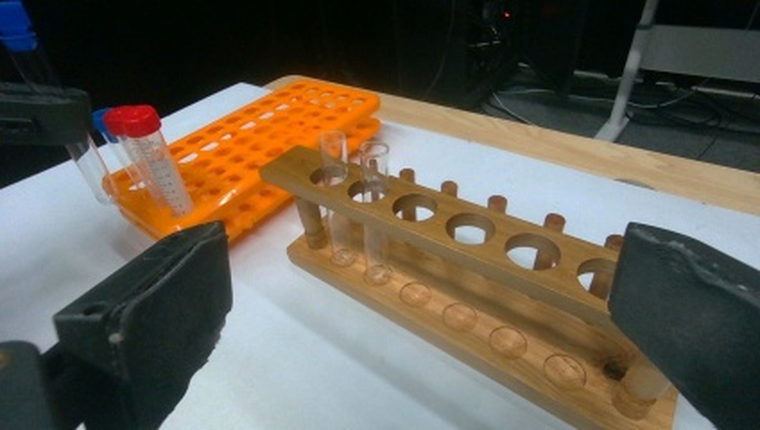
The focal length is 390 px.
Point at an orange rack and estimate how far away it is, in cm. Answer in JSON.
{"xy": [219, 154], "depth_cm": 34.9}
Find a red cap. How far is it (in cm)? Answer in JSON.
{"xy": [129, 120], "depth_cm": 22.5}
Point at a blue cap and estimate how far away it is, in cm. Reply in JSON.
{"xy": [24, 36], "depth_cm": 18.9}
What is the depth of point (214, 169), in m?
0.324
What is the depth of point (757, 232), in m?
0.272
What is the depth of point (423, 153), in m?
0.395
